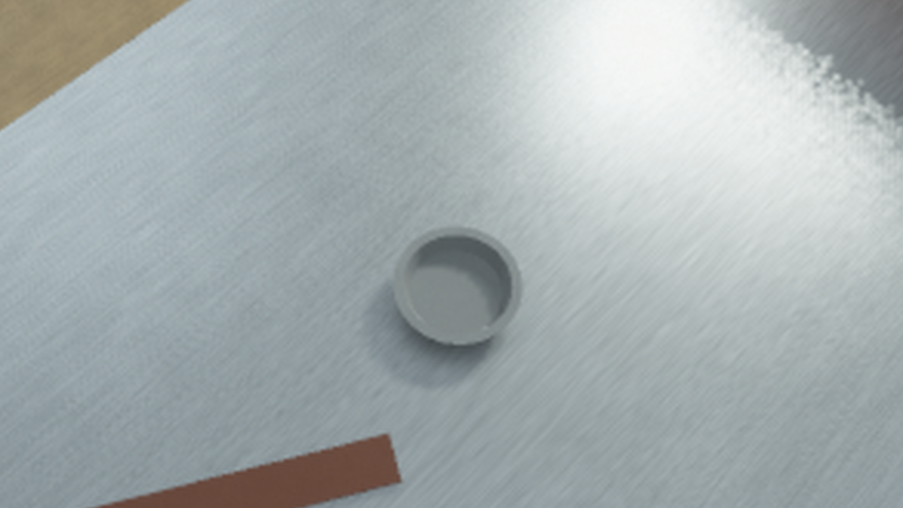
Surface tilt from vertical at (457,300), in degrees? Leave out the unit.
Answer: 90
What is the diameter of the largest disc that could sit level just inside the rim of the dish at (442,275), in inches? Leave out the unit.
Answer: 2.1
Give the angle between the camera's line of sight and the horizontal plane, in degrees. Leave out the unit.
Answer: 64
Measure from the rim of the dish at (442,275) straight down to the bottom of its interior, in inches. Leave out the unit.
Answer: 0.4
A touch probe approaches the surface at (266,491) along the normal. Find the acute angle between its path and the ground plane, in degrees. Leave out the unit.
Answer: 90
